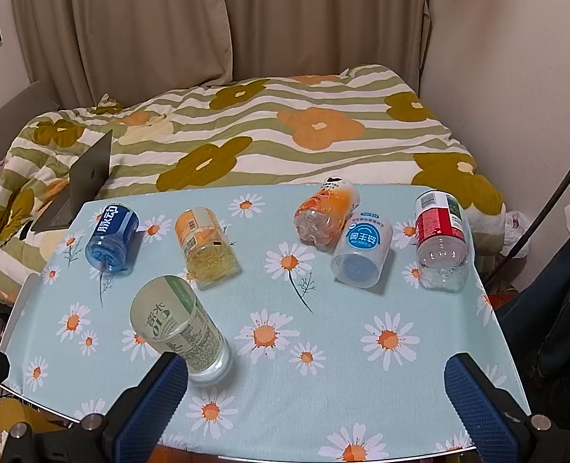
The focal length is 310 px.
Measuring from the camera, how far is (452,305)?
0.320 m

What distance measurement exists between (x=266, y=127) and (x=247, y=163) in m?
0.192

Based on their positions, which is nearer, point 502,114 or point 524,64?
point 524,64

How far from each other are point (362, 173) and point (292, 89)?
71.9 cm

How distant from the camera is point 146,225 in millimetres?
468

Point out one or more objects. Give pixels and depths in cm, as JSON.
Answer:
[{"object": "striped flower quilt", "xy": [264, 130], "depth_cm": 93.7}, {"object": "laptop", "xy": [87, 180], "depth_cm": 82.0}, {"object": "table", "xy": [363, 378], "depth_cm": 27.5}]

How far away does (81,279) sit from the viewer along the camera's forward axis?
40.3cm

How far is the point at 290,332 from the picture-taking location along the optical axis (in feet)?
1.052

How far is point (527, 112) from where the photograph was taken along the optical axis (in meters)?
0.650

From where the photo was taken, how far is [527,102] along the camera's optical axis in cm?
64.1

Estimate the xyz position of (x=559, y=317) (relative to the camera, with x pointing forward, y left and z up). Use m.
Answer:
(0.292, -0.391, -0.110)

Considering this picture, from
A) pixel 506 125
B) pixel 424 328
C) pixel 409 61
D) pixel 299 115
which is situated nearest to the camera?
pixel 424 328

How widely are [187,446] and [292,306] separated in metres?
0.197

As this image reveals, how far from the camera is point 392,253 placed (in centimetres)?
38.5

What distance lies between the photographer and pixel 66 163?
3.354ft

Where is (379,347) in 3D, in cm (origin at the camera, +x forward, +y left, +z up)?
(29.7, -10.0, -12.2)

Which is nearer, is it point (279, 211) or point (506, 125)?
point (279, 211)

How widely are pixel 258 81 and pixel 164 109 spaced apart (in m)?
0.446
